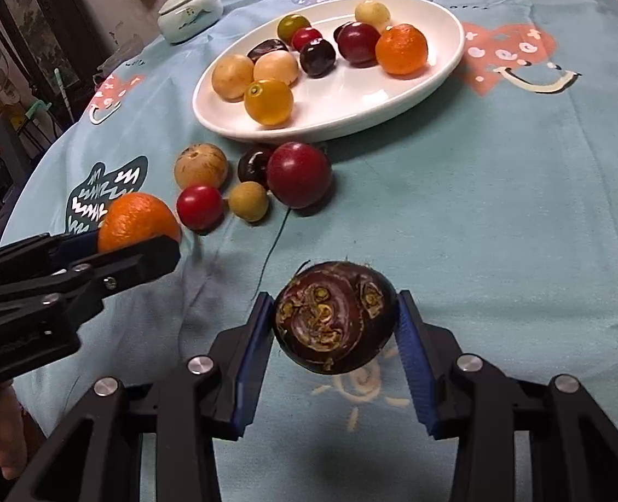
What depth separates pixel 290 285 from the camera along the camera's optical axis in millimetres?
117

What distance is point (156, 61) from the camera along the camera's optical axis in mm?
514

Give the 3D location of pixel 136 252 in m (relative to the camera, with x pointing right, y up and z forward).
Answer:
(-0.075, -0.002, 0.133)

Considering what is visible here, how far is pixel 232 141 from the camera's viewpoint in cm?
27.7

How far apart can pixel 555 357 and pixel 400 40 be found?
24.2cm

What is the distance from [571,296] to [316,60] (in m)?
0.27

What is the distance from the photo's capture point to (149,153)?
0.32 m

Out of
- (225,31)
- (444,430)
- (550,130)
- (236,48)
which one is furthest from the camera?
(225,31)

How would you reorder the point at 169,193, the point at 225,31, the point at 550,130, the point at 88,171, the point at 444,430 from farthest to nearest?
the point at 225,31
the point at 88,171
the point at 169,193
the point at 550,130
the point at 444,430

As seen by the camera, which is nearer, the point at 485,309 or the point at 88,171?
the point at 485,309

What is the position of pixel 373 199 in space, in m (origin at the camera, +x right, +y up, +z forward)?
(0.039, 0.031, 0.200)

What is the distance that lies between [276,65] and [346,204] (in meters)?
0.16

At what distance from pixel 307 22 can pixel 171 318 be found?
1.041ft

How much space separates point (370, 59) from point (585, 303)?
25.5cm

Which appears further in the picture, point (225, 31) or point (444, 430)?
point (225, 31)

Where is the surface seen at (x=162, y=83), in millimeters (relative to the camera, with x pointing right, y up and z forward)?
(-227, 244, 427)

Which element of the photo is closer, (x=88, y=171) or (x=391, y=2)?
(x=391, y=2)

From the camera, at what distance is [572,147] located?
16.3 cm

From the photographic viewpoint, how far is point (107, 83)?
0.50 metres

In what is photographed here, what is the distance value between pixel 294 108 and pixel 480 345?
22.9 centimetres

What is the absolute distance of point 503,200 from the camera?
0.17 metres

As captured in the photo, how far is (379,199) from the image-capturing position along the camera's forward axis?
19.8 centimetres

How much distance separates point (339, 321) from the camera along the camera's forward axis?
105 mm
